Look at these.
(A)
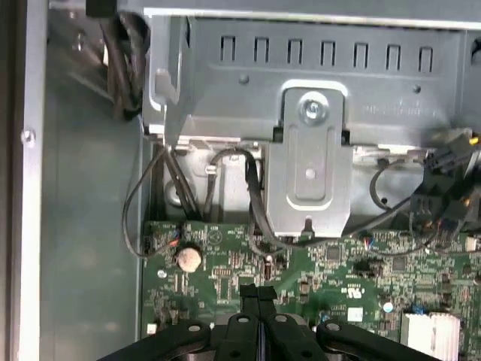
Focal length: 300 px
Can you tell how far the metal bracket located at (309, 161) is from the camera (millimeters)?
Roughly 172 millimeters.

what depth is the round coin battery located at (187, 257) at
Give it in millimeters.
Roughly 250 millimeters.

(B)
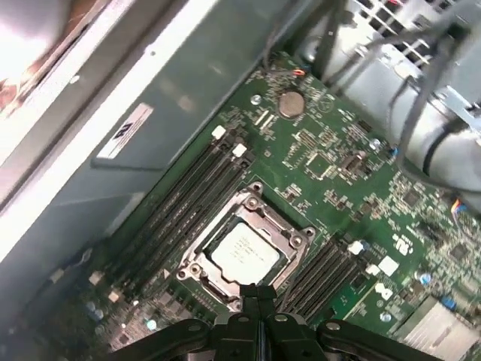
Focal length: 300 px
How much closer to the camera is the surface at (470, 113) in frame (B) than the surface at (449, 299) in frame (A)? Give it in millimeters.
100 millimeters.

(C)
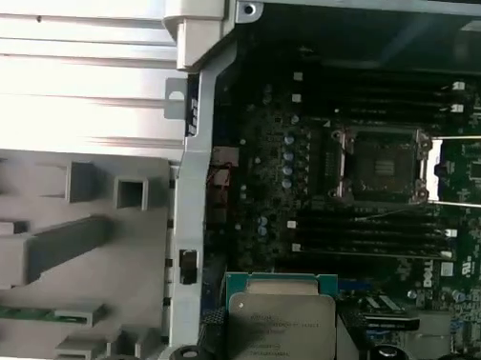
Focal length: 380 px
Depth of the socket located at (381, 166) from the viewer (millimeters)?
Roughly 351 millimeters.

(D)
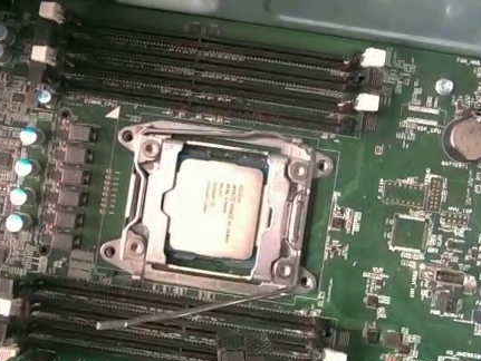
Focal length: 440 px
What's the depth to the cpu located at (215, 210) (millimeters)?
Roughly 205 millimeters.

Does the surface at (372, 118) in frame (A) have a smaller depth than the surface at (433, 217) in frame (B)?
Yes.

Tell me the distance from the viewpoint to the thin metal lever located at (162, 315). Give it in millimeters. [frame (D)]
Roughly 208 millimeters.

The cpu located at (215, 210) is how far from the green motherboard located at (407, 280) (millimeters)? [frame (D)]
Roughly 99 millimeters.

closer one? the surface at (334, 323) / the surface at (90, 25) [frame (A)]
The surface at (334, 323).

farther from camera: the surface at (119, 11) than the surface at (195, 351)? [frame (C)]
Yes.

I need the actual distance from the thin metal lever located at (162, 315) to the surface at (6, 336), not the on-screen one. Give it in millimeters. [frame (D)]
Roughly 70 millimeters.

